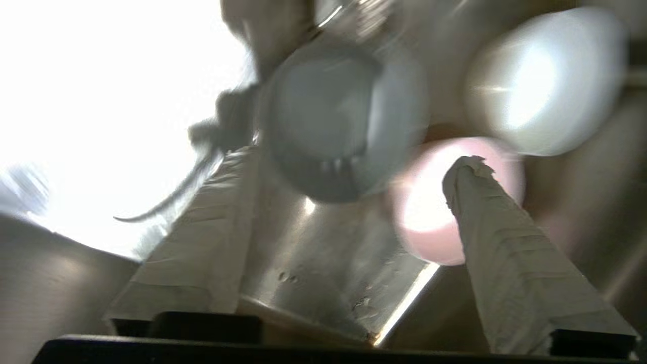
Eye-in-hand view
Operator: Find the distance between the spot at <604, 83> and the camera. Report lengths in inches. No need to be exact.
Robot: 12
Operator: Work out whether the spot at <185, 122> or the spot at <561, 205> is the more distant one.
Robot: spot at <561, 205>
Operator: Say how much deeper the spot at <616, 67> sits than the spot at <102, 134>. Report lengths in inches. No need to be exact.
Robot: 2
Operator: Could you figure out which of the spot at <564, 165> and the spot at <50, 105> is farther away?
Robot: spot at <564, 165>
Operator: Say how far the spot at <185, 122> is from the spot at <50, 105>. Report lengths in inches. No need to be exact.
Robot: 4
